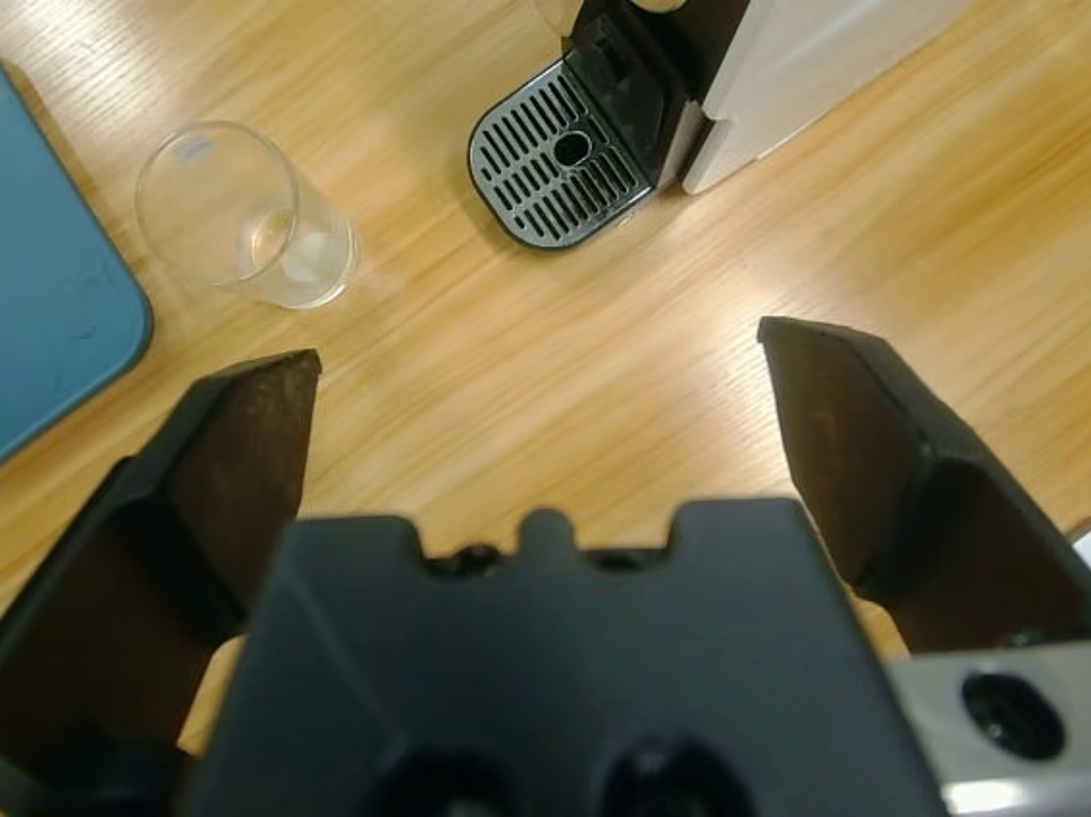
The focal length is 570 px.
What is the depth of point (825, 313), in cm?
31.6
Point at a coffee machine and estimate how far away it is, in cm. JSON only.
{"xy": [718, 18], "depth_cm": 16.7}
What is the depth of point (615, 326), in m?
0.321
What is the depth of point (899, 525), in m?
0.079
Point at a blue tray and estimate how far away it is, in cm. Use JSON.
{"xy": [29, 307], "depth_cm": 33.0}
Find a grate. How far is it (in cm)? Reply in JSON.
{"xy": [552, 166], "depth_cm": 29.7}
